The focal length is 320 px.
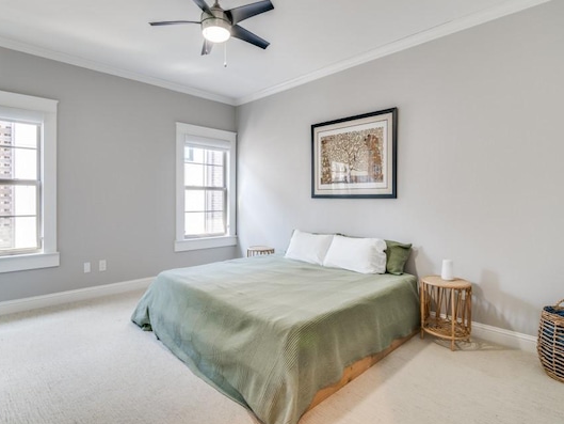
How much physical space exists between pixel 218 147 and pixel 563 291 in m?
4.21

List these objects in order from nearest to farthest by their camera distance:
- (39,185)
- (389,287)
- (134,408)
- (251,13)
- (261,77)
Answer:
(134,408)
(251,13)
(389,287)
(39,185)
(261,77)

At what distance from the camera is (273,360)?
5.83ft

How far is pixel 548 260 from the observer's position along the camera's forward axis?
8.40 feet

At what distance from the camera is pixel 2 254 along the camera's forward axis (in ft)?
10.2

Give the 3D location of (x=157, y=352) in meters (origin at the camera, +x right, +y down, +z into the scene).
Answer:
(-0.98, 1.10, 2.49)

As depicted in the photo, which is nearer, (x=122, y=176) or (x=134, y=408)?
(x=134, y=408)

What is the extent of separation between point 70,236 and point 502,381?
4.14 metres

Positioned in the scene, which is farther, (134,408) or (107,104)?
(107,104)

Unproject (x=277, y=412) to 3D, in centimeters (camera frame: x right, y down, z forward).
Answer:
(-3, 104, 169)

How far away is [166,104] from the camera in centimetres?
426

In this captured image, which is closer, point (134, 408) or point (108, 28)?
point (134, 408)

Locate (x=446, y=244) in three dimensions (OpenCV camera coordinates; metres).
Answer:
(1.51, 0.29, 3.05)

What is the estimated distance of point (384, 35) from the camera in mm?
3098

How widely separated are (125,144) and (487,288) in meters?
4.13

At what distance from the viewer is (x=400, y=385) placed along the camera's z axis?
7.13ft

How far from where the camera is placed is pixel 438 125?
306 centimetres

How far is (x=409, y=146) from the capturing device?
3244mm

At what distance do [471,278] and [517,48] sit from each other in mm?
1914

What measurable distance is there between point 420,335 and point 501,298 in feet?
2.37

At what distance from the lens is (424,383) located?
7.18ft

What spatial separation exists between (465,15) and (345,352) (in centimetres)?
290

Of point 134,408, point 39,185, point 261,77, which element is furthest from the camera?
point 261,77
